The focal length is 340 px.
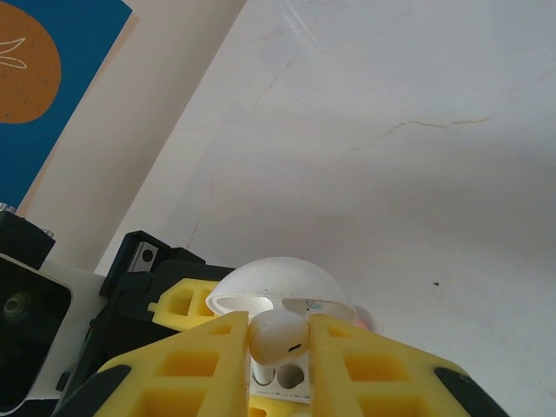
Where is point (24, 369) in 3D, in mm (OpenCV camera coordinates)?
(-82, 53, 110)

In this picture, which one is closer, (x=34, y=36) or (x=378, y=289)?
(x=378, y=289)

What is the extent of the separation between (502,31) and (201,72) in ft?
1.703

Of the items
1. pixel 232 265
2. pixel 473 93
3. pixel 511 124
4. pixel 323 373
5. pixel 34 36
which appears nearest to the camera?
pixel 323 373

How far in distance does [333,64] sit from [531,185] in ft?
0.841

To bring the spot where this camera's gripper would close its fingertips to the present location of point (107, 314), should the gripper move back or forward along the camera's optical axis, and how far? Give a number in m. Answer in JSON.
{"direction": "forward", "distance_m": 0.049}

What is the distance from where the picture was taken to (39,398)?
13.1 cm

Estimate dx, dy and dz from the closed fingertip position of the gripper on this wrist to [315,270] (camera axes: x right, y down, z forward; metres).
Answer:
(0.011, -0.014, 0.013)

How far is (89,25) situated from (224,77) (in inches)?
8.75

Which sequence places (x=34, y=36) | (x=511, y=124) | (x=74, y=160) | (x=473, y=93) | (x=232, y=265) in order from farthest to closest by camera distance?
(x=74, y=160) → (x=34, y=36) → (x=232, y=265) → (x=473, y=93) → (x=511, y=124)

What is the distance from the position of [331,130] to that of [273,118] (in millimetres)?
98

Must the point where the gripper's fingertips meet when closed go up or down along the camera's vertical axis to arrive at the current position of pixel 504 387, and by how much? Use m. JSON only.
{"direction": "down", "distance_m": 0.076}

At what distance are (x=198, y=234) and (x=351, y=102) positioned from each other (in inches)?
9.64

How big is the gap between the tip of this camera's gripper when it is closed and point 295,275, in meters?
0.017

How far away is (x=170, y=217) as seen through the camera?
494mm

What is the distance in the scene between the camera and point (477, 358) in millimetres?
219

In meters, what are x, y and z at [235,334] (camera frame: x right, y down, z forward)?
(-0.009, 0.029, 0.077)

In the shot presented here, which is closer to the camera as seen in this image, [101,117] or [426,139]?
[426,139]

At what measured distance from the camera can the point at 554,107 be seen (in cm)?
24.7

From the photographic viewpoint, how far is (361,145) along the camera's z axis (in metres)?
0.338

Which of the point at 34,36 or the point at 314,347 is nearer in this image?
the point at 314,347

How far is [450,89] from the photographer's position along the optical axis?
30.3 centimetres

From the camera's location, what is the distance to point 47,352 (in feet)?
0.386

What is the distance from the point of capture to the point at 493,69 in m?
0.286

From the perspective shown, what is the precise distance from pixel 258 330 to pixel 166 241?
42.0 centimetres

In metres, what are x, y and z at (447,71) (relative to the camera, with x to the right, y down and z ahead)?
(0.159, -0.125, 0.311)

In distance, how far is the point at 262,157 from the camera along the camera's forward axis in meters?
0.421
